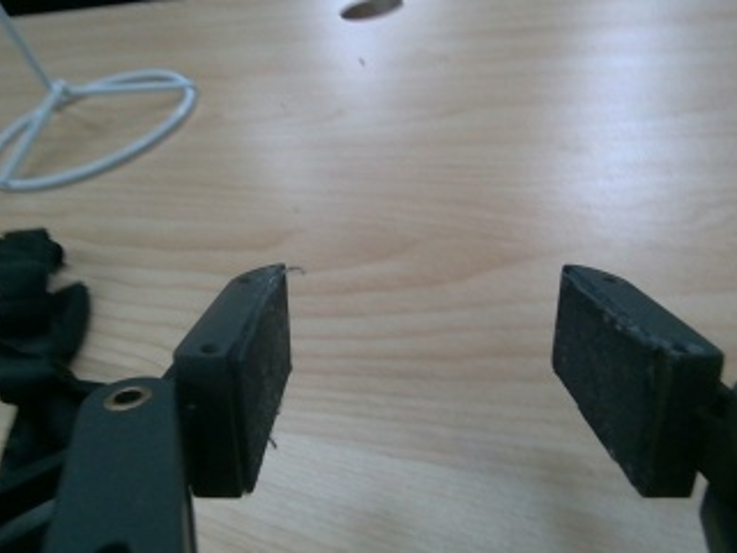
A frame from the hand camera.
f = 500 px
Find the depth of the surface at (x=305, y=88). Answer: About 30.6 cm from the camera.
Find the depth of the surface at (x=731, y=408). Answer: About 6.4 cm from the camera.
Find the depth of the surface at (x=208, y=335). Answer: About 7.5 cm from the camera.
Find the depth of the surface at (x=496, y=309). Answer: About 16.2 cm from the camera.
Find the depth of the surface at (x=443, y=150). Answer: About 23.0 cm from the camera.
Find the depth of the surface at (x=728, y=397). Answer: About 6.6 cm from the camera.
